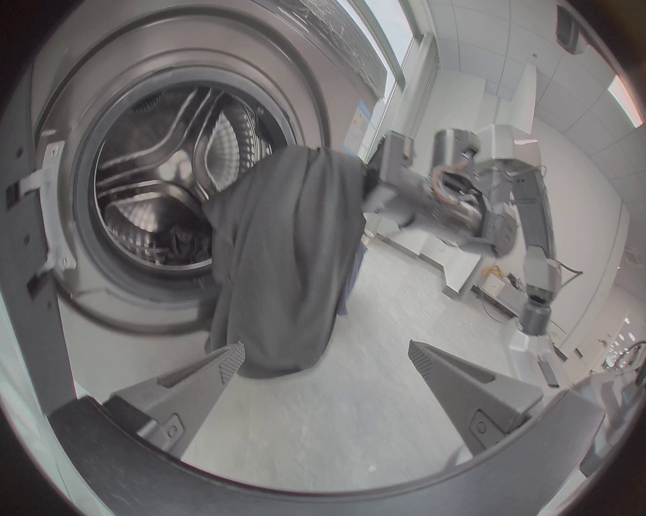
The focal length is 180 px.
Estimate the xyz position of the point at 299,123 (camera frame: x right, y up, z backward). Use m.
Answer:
(-0.035, 0.208, -0.228)

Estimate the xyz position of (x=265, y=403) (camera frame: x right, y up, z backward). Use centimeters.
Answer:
(-14.9, -38.6, -36.4)

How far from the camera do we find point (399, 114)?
57.12 inches

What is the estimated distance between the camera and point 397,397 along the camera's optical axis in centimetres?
48.2

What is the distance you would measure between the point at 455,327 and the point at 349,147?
135.9cm

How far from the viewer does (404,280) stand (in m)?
1.459

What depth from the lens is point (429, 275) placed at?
1.891 metres

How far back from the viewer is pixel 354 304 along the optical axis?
35.62 inches

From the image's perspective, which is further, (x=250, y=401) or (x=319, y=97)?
(x=250, y=401)

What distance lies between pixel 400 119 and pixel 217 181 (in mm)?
2027

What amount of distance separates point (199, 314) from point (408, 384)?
728 mm

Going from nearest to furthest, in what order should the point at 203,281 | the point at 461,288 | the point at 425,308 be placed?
the point at 203,281, the point at 425,308, the point at 461,288

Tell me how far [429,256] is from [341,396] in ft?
8.311

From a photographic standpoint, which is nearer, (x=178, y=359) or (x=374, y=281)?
(x=178, y=359)

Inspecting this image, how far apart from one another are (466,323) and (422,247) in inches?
55.71

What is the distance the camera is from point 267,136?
0.771 feet

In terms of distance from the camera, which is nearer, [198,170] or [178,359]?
[178,359]

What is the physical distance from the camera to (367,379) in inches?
20.75

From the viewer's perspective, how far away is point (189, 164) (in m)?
0.337

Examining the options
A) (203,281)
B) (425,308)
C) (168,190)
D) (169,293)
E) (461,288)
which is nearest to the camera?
(169,293)

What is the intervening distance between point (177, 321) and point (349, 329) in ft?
2.127

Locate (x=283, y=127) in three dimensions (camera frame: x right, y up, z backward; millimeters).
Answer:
(-55, 184, -209)

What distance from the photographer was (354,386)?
48.9 cm
